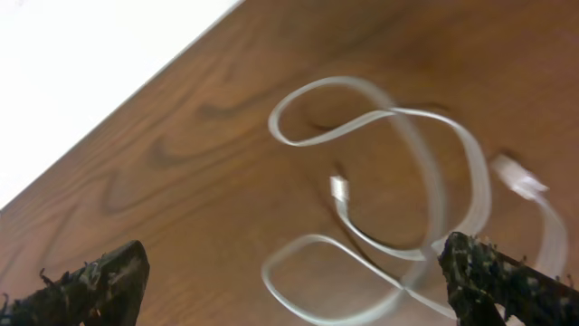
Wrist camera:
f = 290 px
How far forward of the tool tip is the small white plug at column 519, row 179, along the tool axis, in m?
Approx. 0.111 m

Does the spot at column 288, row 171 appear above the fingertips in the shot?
Yes

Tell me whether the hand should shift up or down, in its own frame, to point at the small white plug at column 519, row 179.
Down

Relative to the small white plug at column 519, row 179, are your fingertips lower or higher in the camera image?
Lower

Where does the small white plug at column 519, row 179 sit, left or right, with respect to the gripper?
Right

